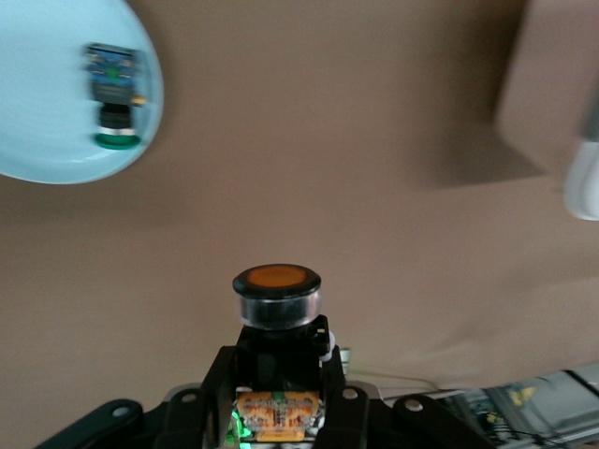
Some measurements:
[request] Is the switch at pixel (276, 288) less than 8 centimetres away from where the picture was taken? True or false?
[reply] False
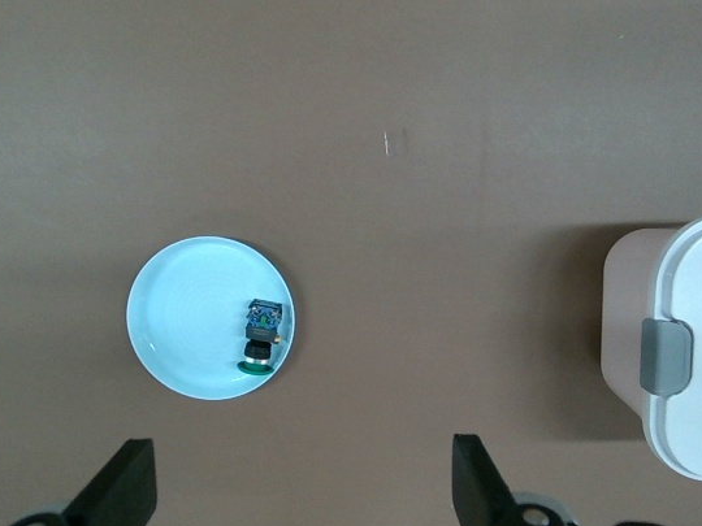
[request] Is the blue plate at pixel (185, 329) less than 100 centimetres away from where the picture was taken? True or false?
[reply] True
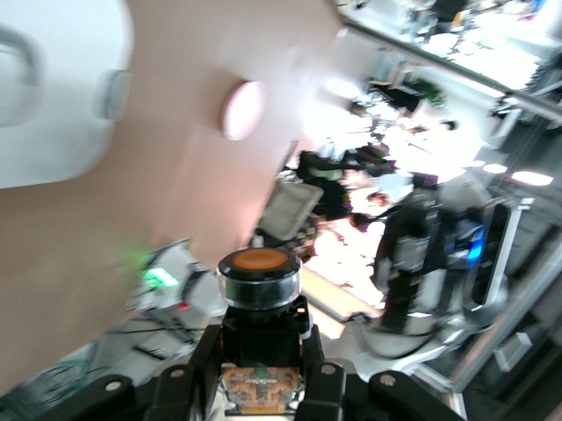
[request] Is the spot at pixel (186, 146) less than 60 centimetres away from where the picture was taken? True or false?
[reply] False
